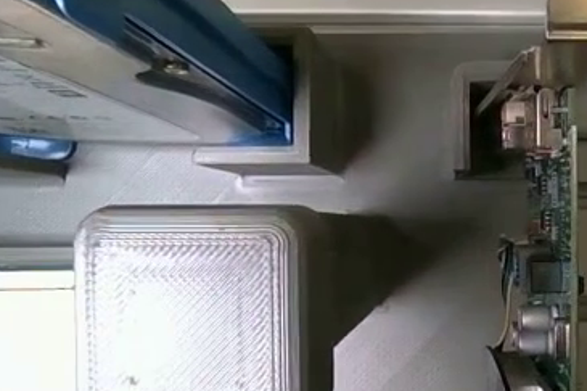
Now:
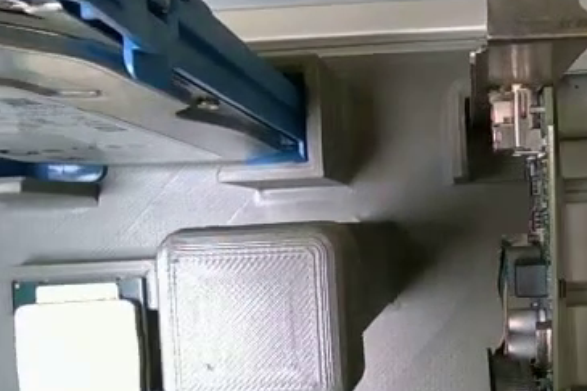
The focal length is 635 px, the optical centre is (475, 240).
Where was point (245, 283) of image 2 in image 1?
[182, 277]
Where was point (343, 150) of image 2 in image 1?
[334, 135]
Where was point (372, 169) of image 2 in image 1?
[366, 159]
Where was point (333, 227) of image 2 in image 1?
[302, 213]
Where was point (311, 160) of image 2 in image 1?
[296, 143]
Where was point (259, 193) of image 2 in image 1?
[241, 179]
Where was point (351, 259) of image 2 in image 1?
[320, 253]
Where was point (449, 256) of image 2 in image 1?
[452, 260]
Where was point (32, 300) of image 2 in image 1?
out of view
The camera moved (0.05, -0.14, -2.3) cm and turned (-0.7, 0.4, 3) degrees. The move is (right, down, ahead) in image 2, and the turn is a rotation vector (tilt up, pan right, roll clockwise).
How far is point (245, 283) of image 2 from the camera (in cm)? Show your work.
In image 1: (182, 277)
Lens distortion: small
With the camera's turn undone = (182, 277) rotated by (0.7, -0.4, -3) degrees = (179, 285)
Parallax in x = 179 - 245 = -66 px
Pixels from centre = 179 - 475 = -296 px
Depth = (focal length · move right - pixels from centre · move ahead) / parallax = (635 · 0.05 - (-296) · (-2.3)) / (-66) = (31.75 - 680.8) / (-66) = -649.05 / (-66) = 9.8 cm
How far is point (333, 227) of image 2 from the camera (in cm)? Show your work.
In image 1: (302, 213)
Lens distortion: small
With the camera's turn undone = (302, 213) rotated by (0.7, -0.4, -3) degrees = (296, 214)
Parallax in x = 296 - 333 = -37 px
Pixels from centre = 296 - 475 = -179 px
Depth = (focal length · move right - pixels from centre · move ahead) / parallax = (635 · 0.05 - (-179) · (-2.3)) / (-37) = (31.75 - 411.7) / (-37) = -379.95 / (-37) = 10.3 cm
